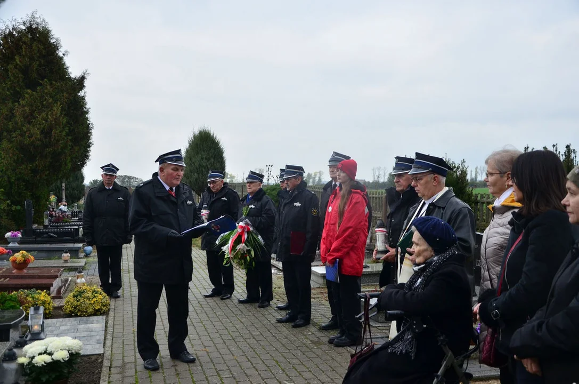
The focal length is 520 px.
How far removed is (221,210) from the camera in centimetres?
955

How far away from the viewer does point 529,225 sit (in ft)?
10.7

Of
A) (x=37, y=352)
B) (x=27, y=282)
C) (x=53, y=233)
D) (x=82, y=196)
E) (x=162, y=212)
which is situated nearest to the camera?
(x=37, y=352)

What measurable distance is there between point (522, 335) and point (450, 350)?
0.79 metres

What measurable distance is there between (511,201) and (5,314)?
531cm

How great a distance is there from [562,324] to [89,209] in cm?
852

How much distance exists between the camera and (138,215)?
5660 millimetres

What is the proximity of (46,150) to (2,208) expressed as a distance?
8.54 feet

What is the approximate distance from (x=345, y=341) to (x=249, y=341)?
127 cm

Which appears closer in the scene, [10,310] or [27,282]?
[10,310]

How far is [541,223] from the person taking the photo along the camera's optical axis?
3189 mm

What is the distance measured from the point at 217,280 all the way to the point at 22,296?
3.37 meters

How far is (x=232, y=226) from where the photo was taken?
6.59 meters

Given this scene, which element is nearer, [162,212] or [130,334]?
[162,212]

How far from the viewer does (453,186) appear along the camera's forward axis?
12039 mm

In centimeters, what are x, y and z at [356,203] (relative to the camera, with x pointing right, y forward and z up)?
(82, 648, -14)

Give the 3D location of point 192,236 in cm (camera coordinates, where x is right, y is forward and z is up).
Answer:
(-108, 585, -49)

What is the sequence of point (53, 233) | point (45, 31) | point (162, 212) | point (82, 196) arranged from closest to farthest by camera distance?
point (162, 212) → point (53, 233) → point (45, 31) → point (82, 196)

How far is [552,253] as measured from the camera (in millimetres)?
3121

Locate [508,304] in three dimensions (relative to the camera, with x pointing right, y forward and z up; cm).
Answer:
(134, 321, -69)

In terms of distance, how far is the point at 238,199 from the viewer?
386 inches

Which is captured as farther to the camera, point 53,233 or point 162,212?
point 53,233

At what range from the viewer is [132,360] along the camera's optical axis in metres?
6.01
